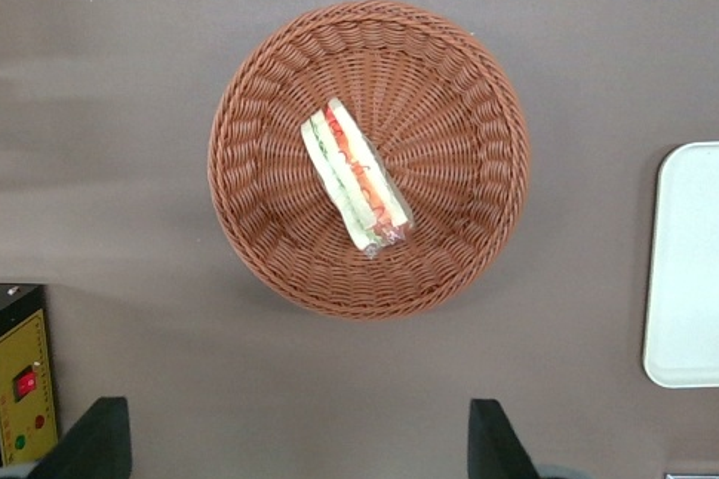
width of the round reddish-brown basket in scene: 29.1 cm
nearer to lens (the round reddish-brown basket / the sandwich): The sandwich
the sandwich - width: 5.1 cm
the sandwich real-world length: 13.6 cm
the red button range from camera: 57.0 cm
